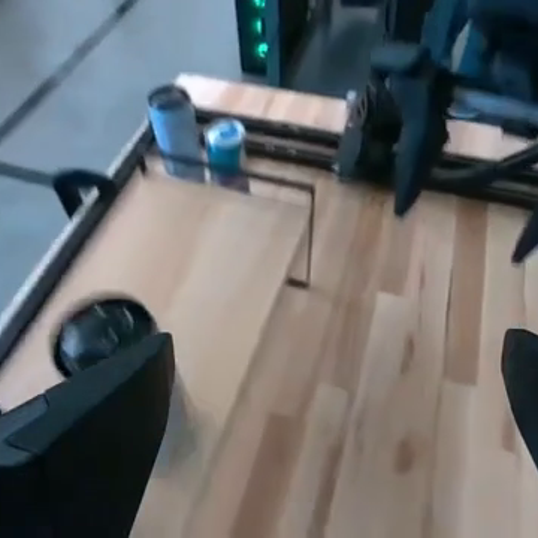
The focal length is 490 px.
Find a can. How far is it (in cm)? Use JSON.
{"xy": [171, 103], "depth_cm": 60.5}
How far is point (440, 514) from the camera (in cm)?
47.9
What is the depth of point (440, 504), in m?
0.485
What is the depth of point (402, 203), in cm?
29.4
